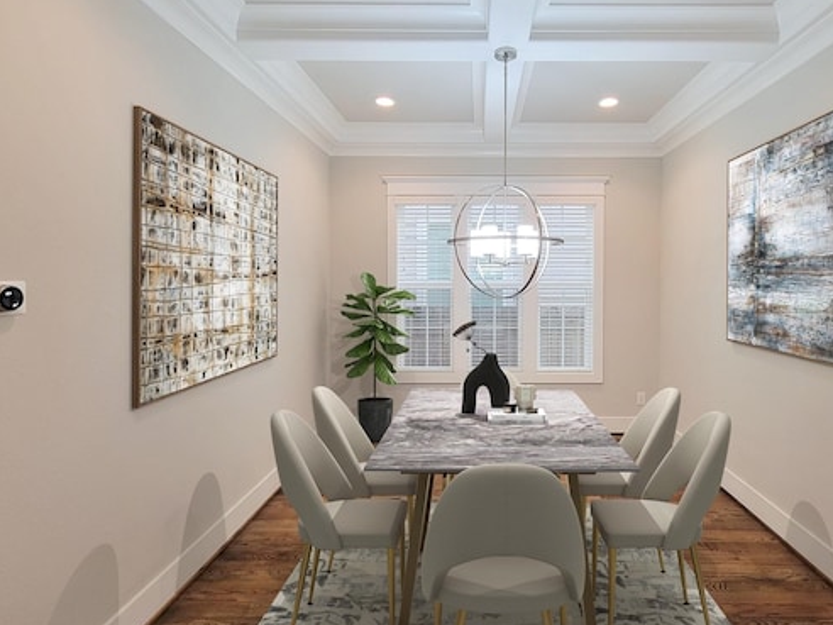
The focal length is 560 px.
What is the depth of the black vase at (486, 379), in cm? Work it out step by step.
Edge pixels: (491, 352), (491, 406)
True size ~ 27.3 cm
Apparent size = 406 - 352 = 54 px
Depth = focal length * true size / apparent size = 560 * 27.3 / 54 = 283.1 cm
